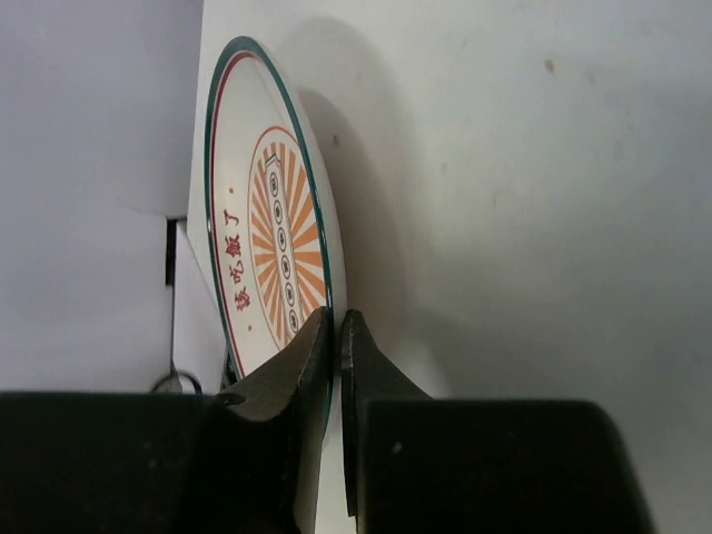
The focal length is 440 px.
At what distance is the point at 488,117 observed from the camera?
0.398 feet

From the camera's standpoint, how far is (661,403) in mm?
90

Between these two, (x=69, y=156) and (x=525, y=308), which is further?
(x=69, y=156)

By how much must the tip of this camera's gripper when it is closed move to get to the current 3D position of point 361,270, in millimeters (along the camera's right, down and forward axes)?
(8, -18, 35)

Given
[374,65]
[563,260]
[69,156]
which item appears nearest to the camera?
[563,260]

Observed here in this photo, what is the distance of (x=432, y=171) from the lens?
5.62 inches

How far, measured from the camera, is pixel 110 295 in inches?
20.49

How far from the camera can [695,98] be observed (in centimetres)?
8.1

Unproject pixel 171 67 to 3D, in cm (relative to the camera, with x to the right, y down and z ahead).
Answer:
(-17.5, -19.5, 40.9)

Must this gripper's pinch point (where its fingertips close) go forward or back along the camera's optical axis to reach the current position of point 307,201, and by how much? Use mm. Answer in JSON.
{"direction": "forward", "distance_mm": 40}

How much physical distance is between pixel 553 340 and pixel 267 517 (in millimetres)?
79

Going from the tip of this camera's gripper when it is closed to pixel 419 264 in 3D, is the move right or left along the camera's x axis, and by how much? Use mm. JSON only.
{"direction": "right", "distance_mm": 28}

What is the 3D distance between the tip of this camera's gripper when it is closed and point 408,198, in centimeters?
5.0

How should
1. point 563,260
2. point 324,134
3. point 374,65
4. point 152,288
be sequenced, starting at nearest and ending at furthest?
point 563,260 < point 374,65 < point 324,134 < point 152,288

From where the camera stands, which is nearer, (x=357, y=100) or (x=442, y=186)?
(x=442, y=186)

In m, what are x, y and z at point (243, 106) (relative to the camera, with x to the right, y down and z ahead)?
(-0.060, -0.088, 0.229)

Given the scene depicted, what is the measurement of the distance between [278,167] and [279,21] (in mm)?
86

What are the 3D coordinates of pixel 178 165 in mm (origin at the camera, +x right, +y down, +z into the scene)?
(-192, -117, 468)

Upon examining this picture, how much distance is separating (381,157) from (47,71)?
14.25 inches

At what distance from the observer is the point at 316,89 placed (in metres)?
0.205

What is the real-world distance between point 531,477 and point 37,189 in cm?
51.0

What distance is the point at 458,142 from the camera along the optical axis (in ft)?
0.432

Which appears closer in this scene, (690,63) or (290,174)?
(690,63)

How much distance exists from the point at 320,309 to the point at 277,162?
4.07 inches

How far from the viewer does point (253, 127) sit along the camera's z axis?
230mm

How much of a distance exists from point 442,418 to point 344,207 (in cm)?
16.4

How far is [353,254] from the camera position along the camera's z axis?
0.617 feet
